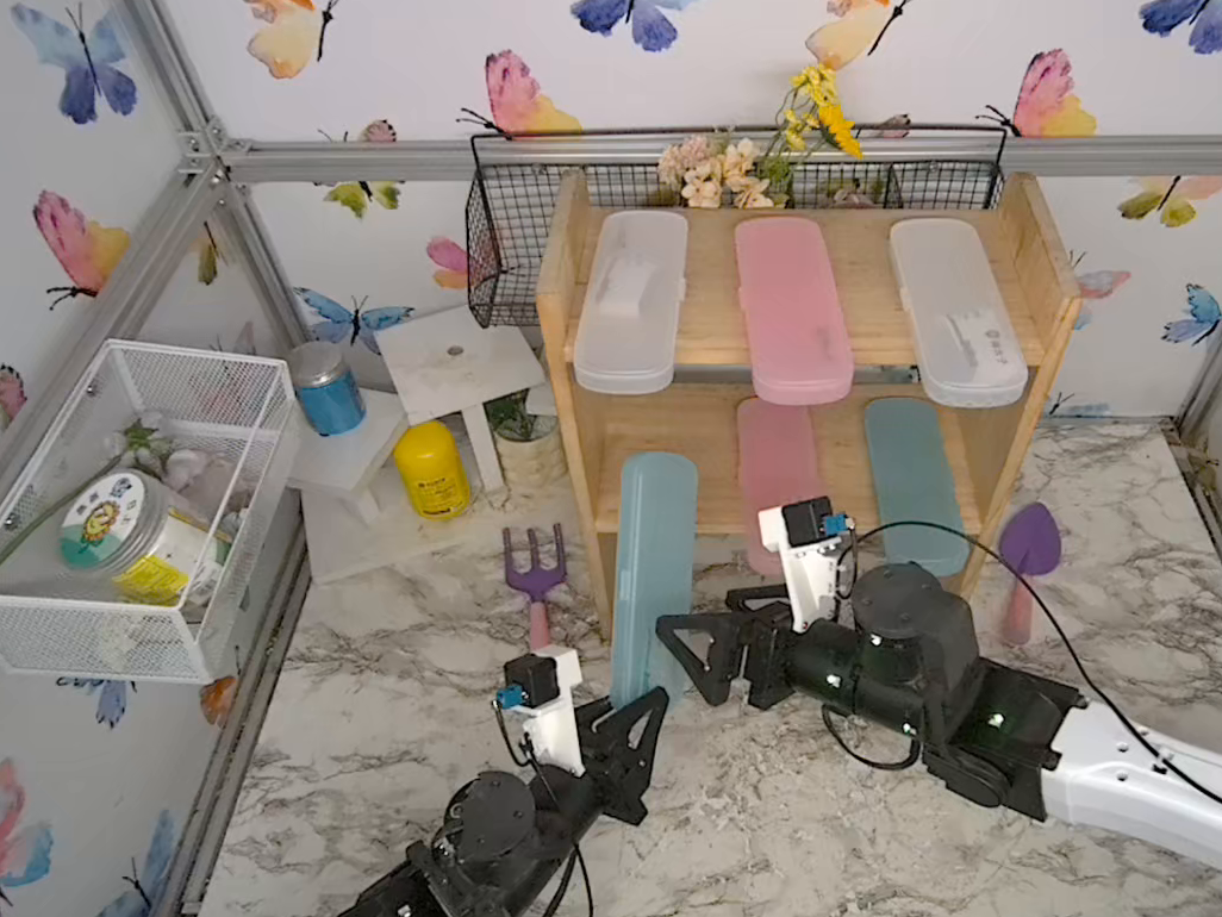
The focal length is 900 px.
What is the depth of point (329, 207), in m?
1.023
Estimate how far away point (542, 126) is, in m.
0.958
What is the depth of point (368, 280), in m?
1.096
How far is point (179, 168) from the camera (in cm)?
92.4
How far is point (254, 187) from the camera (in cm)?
99.4
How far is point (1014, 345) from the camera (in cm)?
66.8
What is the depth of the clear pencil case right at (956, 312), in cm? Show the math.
Actual size ~ 7.8 cm
Endpoints: (908, 324), (1005, 300)
Size in the image = sqrt((1005 - 908)**2 + (324 - 300)**2) = 100 px
Depth = focal length * actual size / size in the image = 900 * 7.8 / 100 = 70.2 cm
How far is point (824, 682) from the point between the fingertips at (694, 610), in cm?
13.4
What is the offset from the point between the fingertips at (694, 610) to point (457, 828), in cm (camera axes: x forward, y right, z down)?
-15.4, -14.3, 11.8
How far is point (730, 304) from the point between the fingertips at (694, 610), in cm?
24.5
